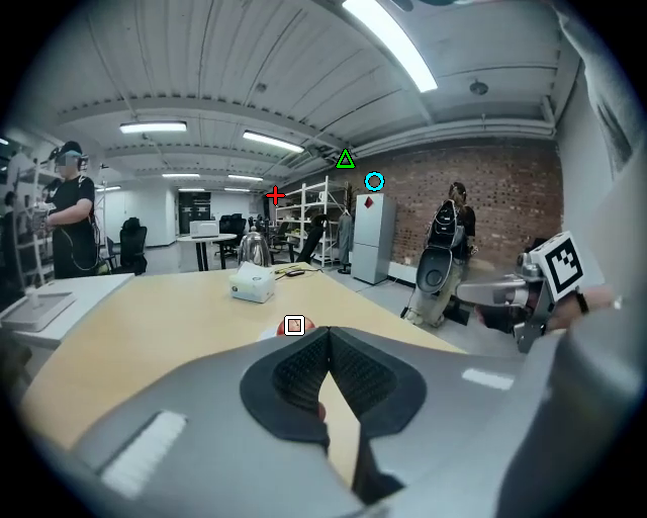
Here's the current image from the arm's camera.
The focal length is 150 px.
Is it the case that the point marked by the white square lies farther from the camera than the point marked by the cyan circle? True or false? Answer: false
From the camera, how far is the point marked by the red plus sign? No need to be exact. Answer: 5.0 m
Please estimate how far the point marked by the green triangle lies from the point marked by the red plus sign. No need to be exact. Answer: 2.9 m
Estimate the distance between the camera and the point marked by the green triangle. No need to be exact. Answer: 3.1 m
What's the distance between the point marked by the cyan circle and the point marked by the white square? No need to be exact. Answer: 3.3 m
